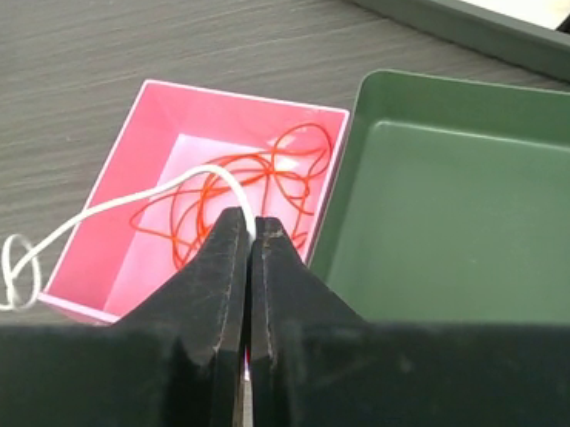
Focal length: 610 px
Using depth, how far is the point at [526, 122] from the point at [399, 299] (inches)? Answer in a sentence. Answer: The vector from the point at [526, 122] to the point at [399, 299] has a length of 5.8 in.
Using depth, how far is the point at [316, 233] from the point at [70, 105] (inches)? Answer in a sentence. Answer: The vector from the point at [316, 233] to the point at [70, 105] has a length of 10.9 in.
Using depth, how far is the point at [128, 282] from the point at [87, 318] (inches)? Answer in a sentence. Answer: The vector from the point at [128, 282] to the point at [87, 318] has a length of 2.7 in.
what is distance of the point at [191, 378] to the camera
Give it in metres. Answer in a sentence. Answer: The point at [191, 378] lies at roughly 0.045 m from the camera.
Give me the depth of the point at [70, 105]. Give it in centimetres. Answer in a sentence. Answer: Relative to the camera, the point at [70, 105] sits at a depth of 51.5 cm.
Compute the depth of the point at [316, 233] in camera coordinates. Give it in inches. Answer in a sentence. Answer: The point at [316, 233] lies at roughly 14.4 in from the camera.
